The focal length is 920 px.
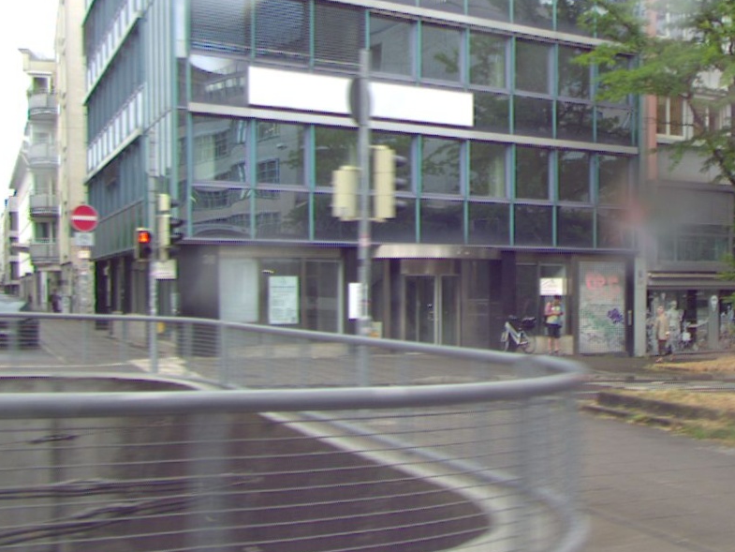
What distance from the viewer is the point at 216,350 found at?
9.69 metres

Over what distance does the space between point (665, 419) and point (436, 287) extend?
49.8ft

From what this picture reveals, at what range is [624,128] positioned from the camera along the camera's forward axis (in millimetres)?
28853

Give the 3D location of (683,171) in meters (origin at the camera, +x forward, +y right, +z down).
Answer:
(30.13, 10.62, -3.42)

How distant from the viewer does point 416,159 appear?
1005 inches

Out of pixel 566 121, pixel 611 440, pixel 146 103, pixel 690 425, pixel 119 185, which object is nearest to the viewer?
pixel 611 440

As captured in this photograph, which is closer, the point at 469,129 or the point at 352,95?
the point at 352,95

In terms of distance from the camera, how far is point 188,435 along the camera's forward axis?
8.74m

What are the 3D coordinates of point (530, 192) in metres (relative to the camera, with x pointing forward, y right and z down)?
(33.63, 6.05, -2.96)

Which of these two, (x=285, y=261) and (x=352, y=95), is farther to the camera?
(x=285, y=261)

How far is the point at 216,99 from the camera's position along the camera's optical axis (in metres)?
23.1

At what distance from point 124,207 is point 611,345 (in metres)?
15.7

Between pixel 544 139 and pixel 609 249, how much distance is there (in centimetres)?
424

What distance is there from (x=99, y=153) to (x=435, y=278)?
15.5 m

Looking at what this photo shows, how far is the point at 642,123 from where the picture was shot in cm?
2926

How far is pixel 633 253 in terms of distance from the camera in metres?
29.2

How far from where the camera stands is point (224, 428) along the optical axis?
773 centimetres

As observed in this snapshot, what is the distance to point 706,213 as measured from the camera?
30208mm

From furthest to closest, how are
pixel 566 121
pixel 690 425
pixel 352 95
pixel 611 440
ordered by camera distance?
pixel 566 121
pixel 352 95
pixel 690 425
pixel 611 440

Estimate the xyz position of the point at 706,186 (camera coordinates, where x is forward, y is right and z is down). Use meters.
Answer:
(30.23, 11.50, -2.94)

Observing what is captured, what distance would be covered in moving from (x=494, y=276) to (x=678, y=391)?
1574 centimetres

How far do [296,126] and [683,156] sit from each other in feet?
42.9

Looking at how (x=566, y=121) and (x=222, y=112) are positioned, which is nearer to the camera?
(x=222, y=112)
